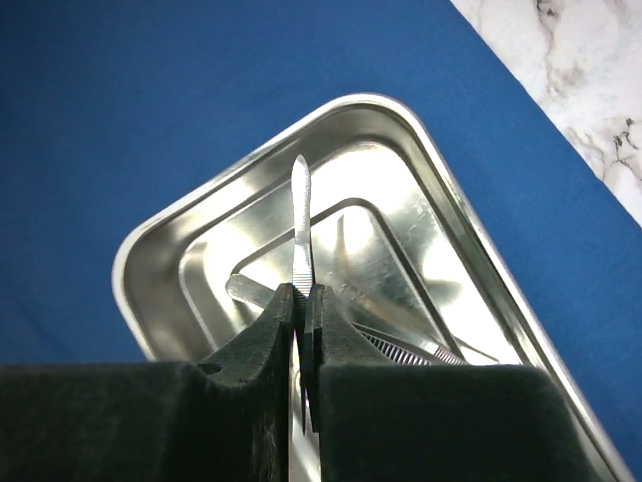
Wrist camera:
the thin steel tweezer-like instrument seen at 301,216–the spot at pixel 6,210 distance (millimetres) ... 210
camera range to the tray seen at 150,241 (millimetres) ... 190
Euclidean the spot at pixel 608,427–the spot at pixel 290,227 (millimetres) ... 182
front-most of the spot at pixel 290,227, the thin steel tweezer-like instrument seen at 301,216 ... thin steel tweezer-like instrument seen at 301,216
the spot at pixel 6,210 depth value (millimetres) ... 243
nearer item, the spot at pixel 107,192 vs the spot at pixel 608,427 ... spot at pixel 608,427
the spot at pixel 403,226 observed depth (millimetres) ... 202
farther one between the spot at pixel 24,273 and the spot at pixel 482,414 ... spot at pixel 24,273
